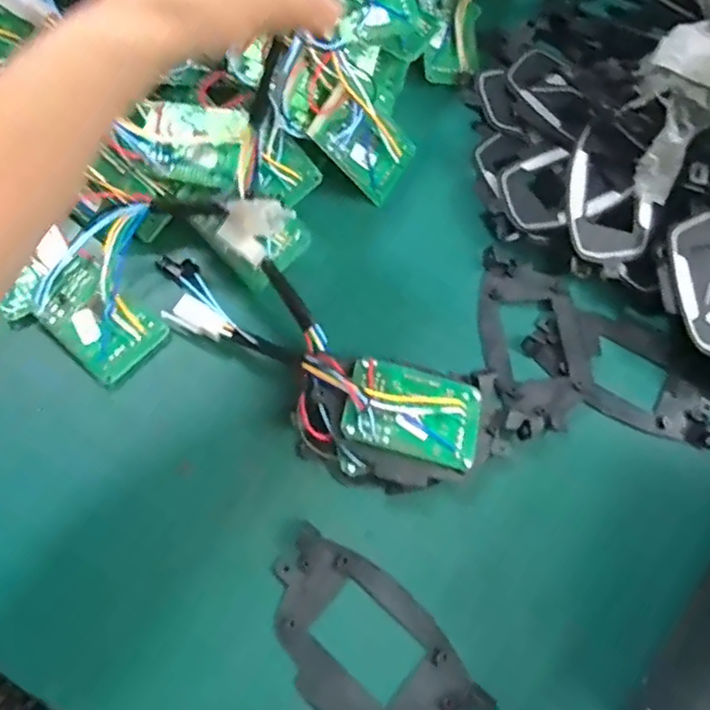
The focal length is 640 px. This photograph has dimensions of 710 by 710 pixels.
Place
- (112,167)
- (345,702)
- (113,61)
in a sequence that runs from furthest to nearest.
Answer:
(112,167)
(345,702)
(113,61)

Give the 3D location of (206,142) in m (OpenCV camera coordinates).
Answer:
(-0.091, -0.130, 0.384)

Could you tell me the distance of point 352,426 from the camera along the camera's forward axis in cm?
35.4

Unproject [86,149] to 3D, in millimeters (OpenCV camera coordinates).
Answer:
(-111, -85, 257)

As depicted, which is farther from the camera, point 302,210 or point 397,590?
point 302,210

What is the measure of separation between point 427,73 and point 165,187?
22.3 centimetres

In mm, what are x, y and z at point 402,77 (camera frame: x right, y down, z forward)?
(36, -207, 469)

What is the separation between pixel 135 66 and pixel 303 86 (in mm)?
161

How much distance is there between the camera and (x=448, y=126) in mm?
466

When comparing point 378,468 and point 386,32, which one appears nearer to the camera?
point 378,468

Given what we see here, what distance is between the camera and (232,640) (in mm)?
372

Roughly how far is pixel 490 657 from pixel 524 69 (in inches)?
15.66

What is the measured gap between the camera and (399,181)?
44.6 cm

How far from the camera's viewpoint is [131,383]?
0.375 metres

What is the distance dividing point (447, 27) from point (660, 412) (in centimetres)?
31.9

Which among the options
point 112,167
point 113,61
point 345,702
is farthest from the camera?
point 112,167

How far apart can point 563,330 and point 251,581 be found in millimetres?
243

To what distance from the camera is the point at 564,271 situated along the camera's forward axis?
41.9 cm

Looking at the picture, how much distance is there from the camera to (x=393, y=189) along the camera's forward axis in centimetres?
44.4

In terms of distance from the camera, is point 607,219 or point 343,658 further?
point 607,219

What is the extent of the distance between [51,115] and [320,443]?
0.710ft

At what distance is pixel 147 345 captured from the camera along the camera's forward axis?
0.381 m

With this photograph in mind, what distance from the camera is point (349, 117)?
398mm
